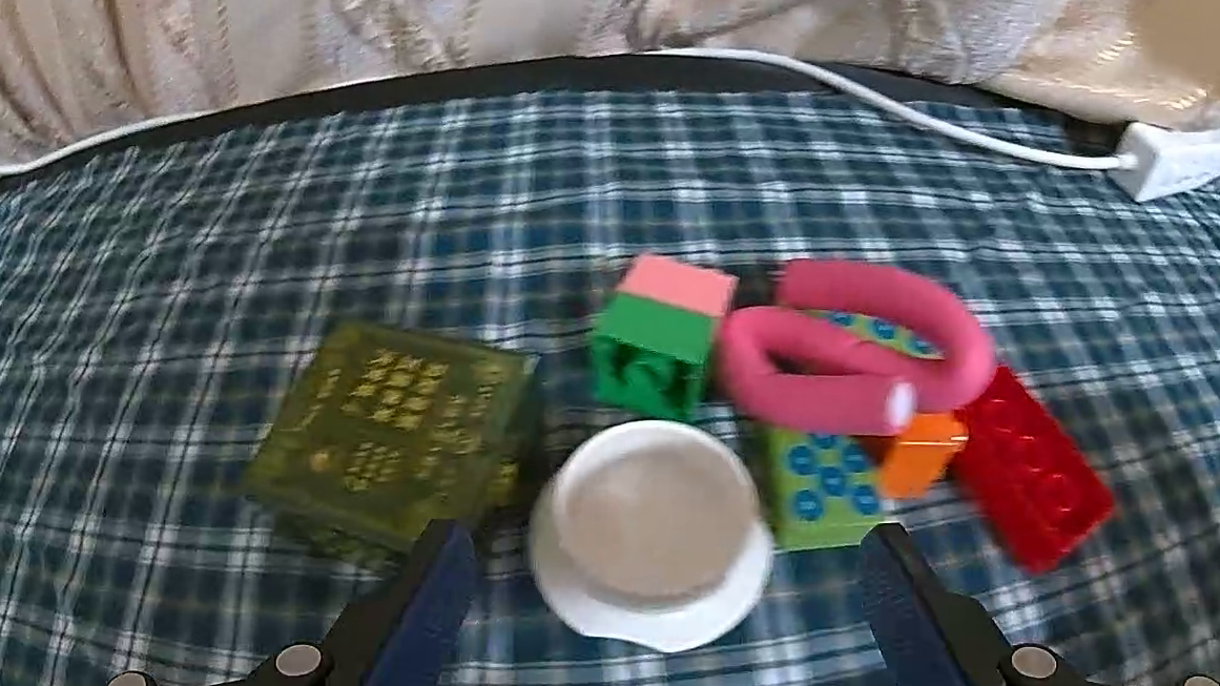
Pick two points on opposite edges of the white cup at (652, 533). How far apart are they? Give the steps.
Actual size ≈ 6.0 cm
Edge pixels: (628, 643), (677, 422)
Size in the image = √((677 - 628)² + (643 - 422)²) = 226 px
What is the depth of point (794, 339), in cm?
18.4
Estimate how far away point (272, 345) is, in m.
0.212
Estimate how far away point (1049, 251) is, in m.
0.276
